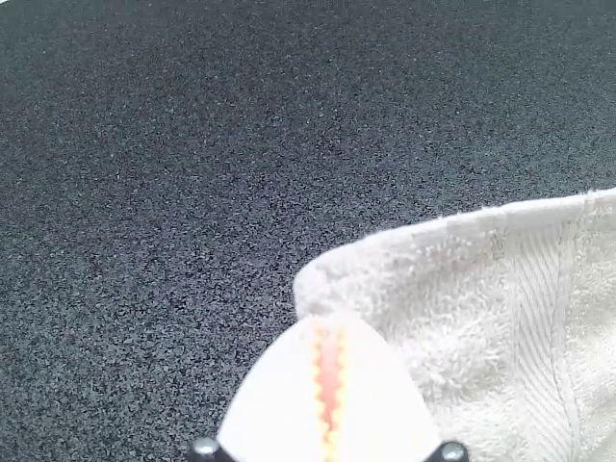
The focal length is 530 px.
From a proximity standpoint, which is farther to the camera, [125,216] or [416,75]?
[416,75]

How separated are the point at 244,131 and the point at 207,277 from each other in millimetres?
96

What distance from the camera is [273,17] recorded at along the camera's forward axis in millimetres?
366

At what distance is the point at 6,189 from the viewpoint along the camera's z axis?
25.2cm

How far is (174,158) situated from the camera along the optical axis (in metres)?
0.270

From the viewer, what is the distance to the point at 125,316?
212 millimetres

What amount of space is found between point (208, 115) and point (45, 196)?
0.351 ft

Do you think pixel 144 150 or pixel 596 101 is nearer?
pixel 144 150

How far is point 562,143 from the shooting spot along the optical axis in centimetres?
29.8

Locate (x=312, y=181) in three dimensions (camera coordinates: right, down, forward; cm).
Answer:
(-1.2, -2.9, 26.5)

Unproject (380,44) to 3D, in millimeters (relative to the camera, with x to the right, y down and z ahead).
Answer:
(31, -136, 348)

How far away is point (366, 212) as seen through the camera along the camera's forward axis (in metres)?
0.254

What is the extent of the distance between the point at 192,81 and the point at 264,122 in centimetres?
6.5

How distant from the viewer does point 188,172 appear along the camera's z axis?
0.265m

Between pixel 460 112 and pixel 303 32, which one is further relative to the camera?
pixel 303 32

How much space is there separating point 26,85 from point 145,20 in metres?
0.111

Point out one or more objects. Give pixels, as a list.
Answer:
- towel [462,308]

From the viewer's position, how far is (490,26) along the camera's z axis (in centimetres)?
38.4
